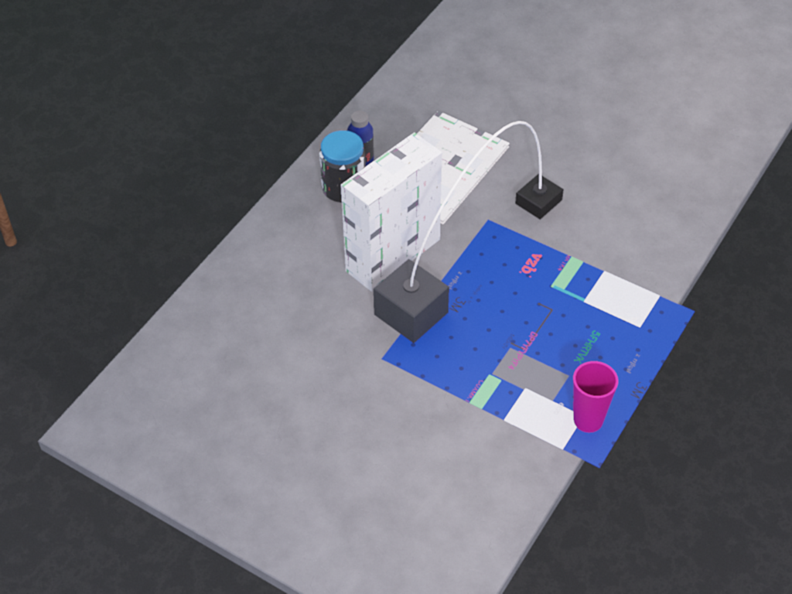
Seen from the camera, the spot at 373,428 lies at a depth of 7.1 feet.
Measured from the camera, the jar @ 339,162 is 7.8 feet away.
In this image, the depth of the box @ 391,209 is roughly 7.2 feet.
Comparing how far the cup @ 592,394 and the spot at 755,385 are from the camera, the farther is the spot at 755,385.
